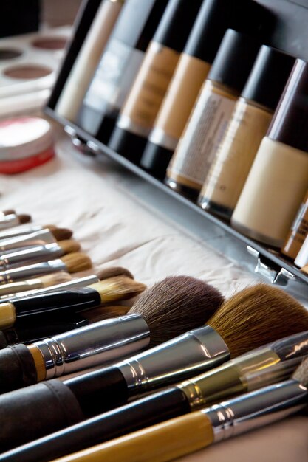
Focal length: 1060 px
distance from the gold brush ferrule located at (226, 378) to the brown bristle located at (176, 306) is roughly 4.0cm
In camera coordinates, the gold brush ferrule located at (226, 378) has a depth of 37.0cm.
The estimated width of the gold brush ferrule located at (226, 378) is 1.1cm.
